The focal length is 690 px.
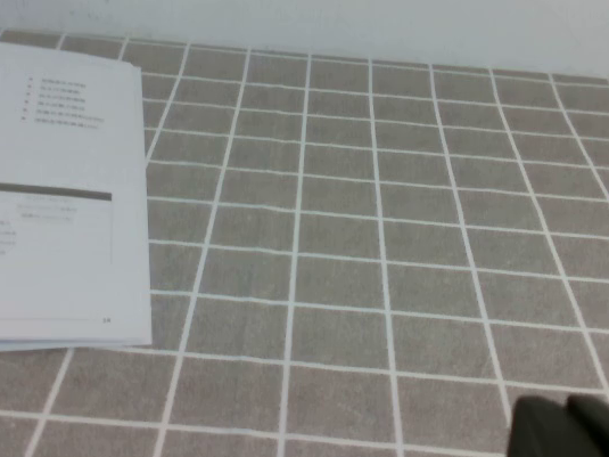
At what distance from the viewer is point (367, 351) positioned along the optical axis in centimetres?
32.5

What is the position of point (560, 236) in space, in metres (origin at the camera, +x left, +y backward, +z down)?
(-0.150, -0.413, 0.005)

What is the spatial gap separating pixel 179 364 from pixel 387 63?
351 millimetres

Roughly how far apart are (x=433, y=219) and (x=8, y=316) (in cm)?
23.9

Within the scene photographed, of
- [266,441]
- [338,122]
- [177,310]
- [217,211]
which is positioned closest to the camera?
[266,441]

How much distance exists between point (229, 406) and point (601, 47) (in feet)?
1.453

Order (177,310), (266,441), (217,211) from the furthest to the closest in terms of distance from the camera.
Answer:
1. (217,211)
2. (177,310)
3. (266,441)

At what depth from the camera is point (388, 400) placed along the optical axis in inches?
11.93

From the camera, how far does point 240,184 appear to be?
16.58 inches

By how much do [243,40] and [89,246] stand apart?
10.62 inches

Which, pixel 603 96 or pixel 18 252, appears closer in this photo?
pixel 18 252

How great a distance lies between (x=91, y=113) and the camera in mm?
460

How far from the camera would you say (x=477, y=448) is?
28.9 cm

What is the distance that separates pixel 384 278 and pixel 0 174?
22.2 centimetres

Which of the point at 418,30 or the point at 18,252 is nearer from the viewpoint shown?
the point at 18,252

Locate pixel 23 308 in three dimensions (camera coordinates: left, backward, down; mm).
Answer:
(130, -316, 37)

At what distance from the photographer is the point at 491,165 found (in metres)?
0.466

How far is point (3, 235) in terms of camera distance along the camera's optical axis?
35.0cm

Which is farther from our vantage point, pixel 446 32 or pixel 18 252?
pixel 446 32

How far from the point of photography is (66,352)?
30.4cm

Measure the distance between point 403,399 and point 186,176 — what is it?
0.646 feet

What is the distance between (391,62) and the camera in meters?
0.573

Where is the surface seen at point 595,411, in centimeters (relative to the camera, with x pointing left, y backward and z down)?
(-4.5, -10.7, 2.8)
